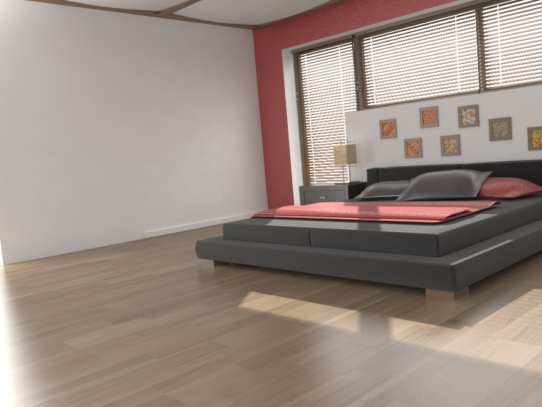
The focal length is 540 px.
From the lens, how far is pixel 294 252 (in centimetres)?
347

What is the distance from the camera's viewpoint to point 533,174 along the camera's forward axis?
4.52 metres

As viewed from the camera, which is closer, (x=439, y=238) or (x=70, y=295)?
(x=439, y=238)

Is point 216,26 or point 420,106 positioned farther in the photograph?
point 216,26

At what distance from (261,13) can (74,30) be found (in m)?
1.93

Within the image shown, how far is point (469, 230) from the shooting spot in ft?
10.3

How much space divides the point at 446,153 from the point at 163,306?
335cm

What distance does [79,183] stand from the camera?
5.54 meters

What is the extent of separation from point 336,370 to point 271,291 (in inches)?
49.3

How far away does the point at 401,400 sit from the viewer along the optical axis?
1.71 meters

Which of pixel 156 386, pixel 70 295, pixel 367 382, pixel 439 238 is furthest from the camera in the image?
pixel 70 295

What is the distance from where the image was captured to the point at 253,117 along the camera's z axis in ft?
23.5

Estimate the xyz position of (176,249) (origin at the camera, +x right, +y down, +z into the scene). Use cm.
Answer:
(-89, 43, 511)

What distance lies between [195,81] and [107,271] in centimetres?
302

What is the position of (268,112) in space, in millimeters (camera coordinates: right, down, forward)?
(-32, -1191, 7120)

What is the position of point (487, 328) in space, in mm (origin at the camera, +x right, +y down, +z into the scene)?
(920, 530, 2287)

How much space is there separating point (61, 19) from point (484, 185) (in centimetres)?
428

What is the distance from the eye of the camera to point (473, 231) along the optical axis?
3169 millimetres

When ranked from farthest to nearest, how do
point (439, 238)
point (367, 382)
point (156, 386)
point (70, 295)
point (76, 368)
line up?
1. point (70, 295)
2. point (439, 238)
3. point (76, 368)
4. point (156, 386)
5. point (367, 382)

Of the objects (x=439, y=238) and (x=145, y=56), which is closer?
(x=439, y=238)

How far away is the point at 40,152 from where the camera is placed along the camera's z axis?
5.26 metres

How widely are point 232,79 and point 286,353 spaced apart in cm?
522

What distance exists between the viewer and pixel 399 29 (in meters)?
5.82
